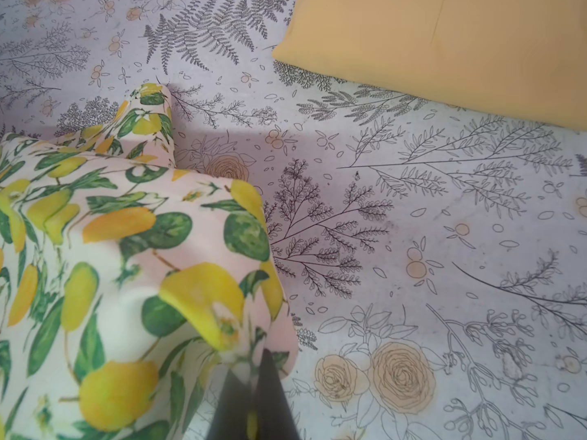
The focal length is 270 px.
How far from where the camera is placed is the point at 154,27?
0.888 feet

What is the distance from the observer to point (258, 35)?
264mm

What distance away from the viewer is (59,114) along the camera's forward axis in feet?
0.81

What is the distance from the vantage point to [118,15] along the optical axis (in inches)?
10.92

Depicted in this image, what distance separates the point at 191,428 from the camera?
184mm

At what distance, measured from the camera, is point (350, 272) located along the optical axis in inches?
8.21

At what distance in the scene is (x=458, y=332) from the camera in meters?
0.20

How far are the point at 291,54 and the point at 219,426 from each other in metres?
0.24

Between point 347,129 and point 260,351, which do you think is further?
point 347,129

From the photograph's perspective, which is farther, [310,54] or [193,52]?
[193,52]

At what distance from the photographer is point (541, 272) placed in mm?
208

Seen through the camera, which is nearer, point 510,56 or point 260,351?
point 260,351

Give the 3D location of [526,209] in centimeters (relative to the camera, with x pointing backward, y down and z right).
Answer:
(-21.8, -0.7, 15.9)

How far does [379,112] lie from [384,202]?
0.07 m

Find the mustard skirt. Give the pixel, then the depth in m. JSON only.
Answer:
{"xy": [460, 36], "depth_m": 0.225}

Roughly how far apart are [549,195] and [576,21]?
12.2 cm

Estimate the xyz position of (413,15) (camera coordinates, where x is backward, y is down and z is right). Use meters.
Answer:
(-0.228, -0.151, 0.092)

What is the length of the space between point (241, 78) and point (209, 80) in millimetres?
32
